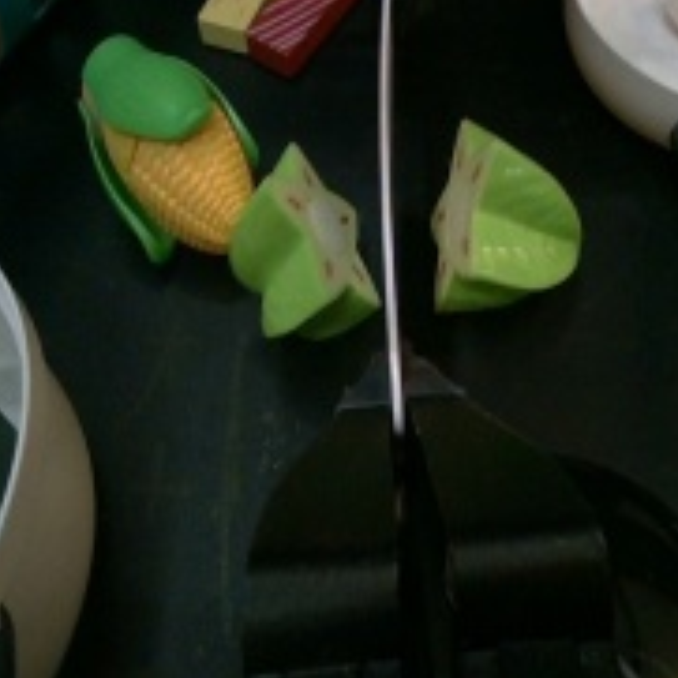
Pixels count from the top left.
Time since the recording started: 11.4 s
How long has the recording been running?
11.4 seconds
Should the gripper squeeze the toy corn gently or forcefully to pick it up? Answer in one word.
Gently
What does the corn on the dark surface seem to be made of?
It seems to be made of plastic.
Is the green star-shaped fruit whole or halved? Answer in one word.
Halved
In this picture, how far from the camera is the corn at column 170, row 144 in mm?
193 mm
